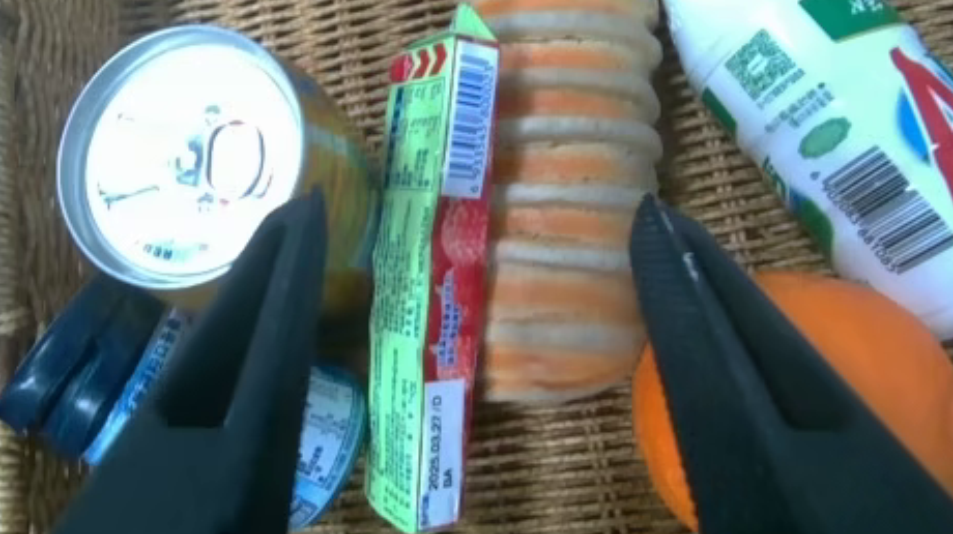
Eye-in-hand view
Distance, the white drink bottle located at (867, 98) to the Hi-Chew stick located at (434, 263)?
Approx. 0.115 meters.
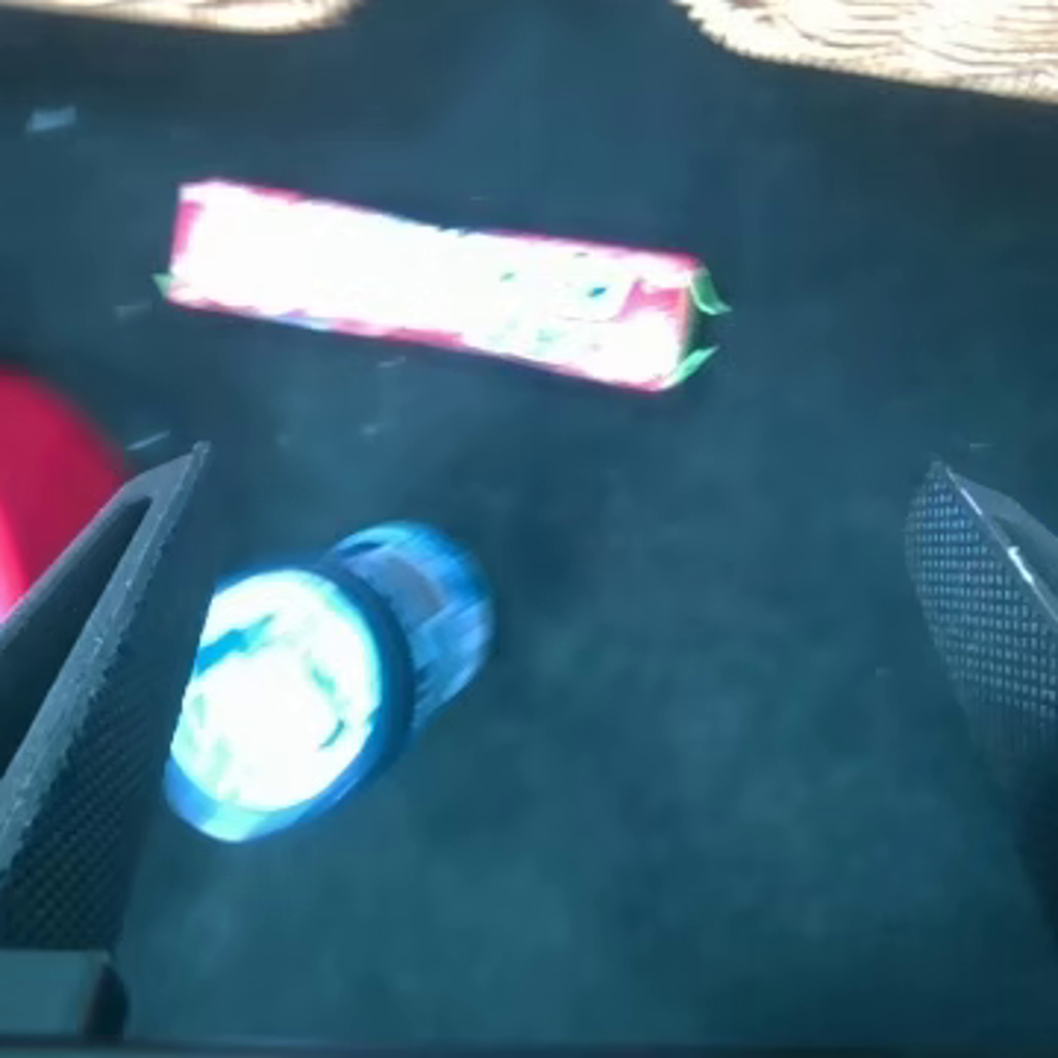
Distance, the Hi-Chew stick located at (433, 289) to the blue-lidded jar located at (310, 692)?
Approx. 0.101 meters.
